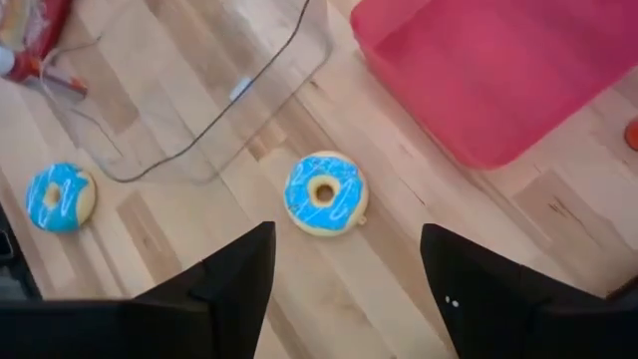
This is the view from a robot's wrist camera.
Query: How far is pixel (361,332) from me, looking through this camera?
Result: 30.9 cm
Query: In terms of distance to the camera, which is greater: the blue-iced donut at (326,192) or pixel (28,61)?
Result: pixel (28,61)
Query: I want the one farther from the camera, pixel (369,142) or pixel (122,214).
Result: pixel (122,214)
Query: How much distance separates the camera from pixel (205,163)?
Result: 37.2 cm
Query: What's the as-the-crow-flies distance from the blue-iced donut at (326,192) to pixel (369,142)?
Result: 7.2 cm
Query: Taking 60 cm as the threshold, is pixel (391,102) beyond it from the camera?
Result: no
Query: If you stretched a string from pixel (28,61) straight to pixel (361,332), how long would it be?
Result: 46.6 cm
